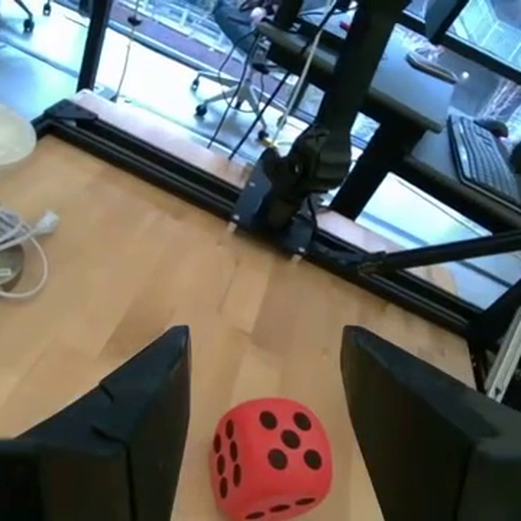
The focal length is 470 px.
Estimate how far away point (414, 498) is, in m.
0.07
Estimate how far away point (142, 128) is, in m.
0.82
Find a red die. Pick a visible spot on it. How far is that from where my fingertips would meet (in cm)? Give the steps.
Where the fingertips would meet: at (261, 347), depth ≈ 11.0 cm
Red die: at (269, 463), depth ≈ 36.3 cm
Ahead = object depth - fingertip depth = 36.3 - 11.0 = 25.3 cm
Right of the fingertips ≈ 3.0 cm
Down from the fingertips ≈ 13.5 cm
Total distance = sqrt(ahead^2 + right^2 + down^2) = sqrt(25.3^2 + 3.0^2 + 13.5^2) = 28.8 cm
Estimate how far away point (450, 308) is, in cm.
78.5
